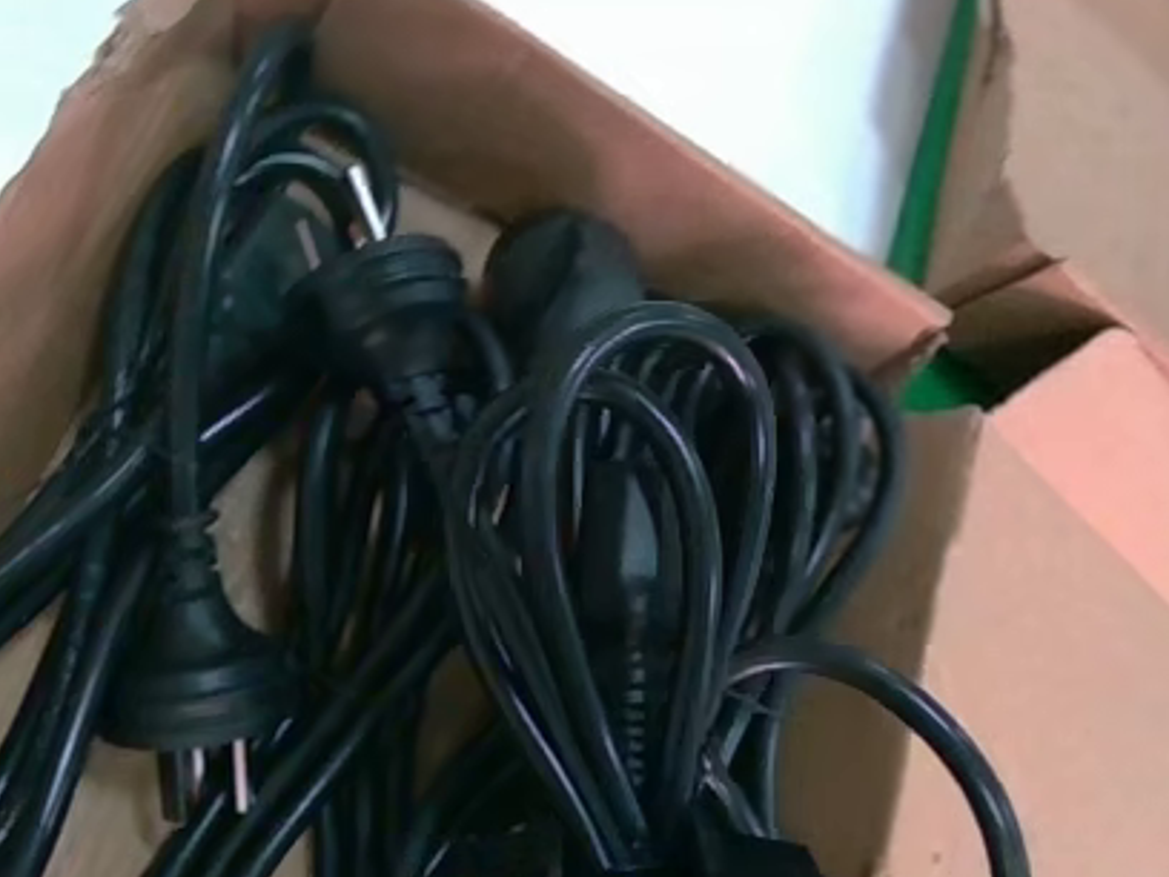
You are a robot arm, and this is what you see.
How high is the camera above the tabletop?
24.2 centimetres.
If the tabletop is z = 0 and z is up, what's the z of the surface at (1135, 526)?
3.1 centimetres.
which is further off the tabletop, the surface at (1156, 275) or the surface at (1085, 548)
The surface at (1085, 548).
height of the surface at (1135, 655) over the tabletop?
2.2 centimetres.
